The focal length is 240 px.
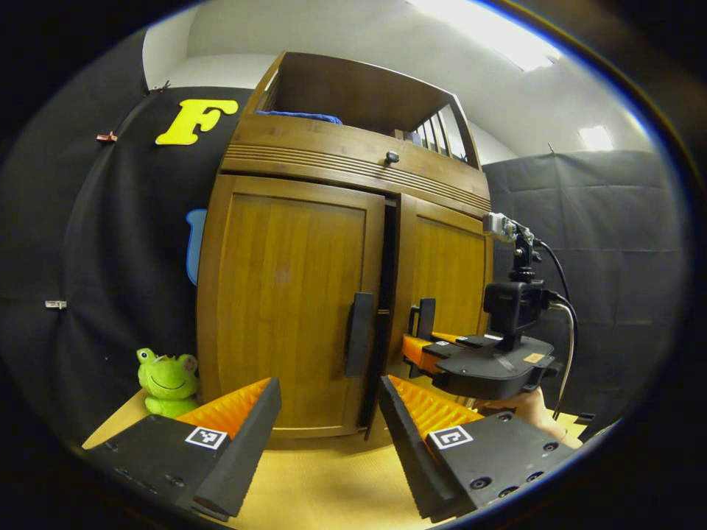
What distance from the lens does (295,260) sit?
0.337 metres

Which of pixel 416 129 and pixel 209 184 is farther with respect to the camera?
pixel 416 129

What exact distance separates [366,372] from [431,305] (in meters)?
0.181

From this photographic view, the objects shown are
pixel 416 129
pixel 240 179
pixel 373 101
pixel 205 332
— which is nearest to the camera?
pixel 205 332

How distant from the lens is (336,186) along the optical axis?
0.373m

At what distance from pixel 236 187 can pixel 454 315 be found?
0.449m

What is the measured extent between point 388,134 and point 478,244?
69.2 centimetres

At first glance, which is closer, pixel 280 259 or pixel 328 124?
pixel 280 259

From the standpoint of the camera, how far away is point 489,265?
458 millimetres

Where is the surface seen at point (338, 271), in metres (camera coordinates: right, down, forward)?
(-0.023, 0.012, 0.359)

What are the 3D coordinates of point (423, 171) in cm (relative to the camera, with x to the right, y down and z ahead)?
(14.4, -21.1, 42.7)

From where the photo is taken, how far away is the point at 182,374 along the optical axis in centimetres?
33.7

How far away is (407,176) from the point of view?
1.354 feet

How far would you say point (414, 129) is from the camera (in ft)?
2.613

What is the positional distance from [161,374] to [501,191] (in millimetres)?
1708

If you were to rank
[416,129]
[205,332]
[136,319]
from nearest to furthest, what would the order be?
[205,332] → [136,319] → [416,129]

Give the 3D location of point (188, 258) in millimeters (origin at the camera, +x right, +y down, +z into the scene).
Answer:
(-527, -26, 625)

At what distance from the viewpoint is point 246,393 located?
0.112 metres

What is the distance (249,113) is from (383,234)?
36.0 centimetres

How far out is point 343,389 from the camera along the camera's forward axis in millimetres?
354

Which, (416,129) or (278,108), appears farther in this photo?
(416,129)

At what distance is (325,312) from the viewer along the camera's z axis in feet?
1.146

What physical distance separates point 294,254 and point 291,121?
0.282 m
